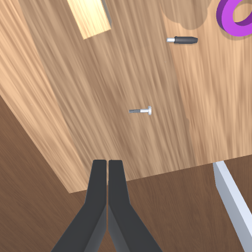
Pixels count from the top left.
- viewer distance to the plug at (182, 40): 321 millimeters
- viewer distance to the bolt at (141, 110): 385 millimeters
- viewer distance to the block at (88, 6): 256 millimeters
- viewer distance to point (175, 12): 308 millimeters
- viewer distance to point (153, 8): 303 millimeters
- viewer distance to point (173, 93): 380 millimeters
